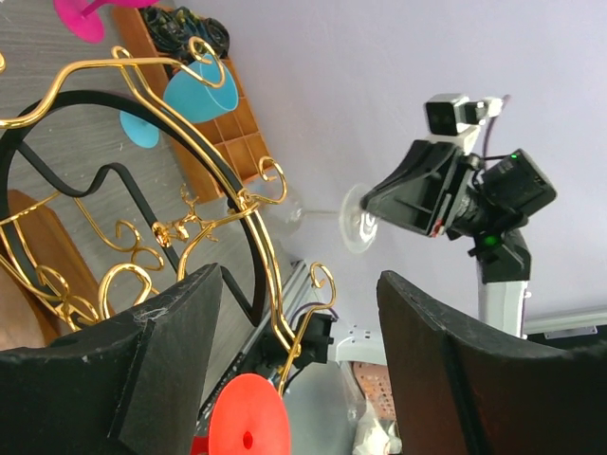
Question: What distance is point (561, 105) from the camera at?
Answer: 0.692 meters

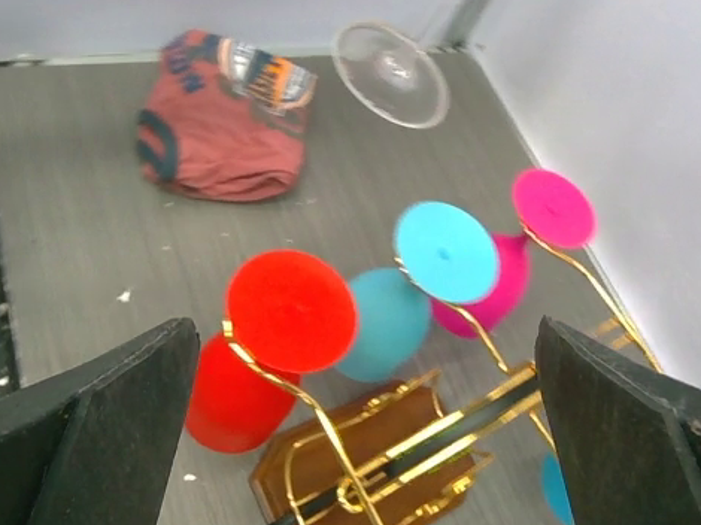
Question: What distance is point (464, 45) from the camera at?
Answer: 0.997 meters

